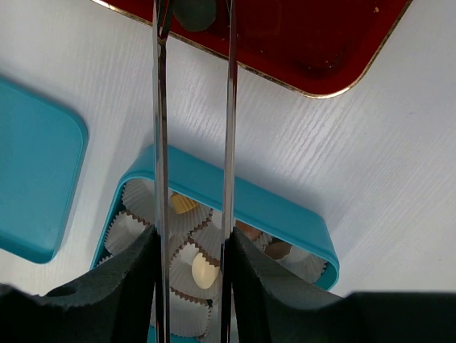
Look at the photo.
Which vertical edge of the picture, right or left, is nearest to the red tray at (315, 48)? Answer: right
If the camera had to dodge the teal lid, which way should it dodge, right or left? Answer: right
